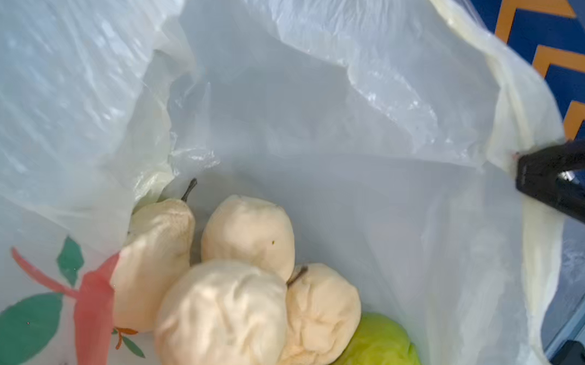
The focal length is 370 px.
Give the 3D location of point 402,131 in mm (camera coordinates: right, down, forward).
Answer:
(51, -22, 181)

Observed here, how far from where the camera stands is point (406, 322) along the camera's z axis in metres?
0.259

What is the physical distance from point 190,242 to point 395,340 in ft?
0.495

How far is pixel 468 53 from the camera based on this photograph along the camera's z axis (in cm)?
15.2

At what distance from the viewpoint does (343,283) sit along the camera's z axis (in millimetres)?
249

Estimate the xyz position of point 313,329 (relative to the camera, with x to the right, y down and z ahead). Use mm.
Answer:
(12, 90, 238)

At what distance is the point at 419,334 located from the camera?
0.251m

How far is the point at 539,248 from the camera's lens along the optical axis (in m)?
0.188

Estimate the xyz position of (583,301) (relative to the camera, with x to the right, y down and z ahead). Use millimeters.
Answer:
(334, 131, 459)

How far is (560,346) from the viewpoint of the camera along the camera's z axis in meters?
0.431

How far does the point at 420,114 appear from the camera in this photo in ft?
0.575

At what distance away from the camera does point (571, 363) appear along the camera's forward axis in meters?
0.421

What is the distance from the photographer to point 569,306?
449mm
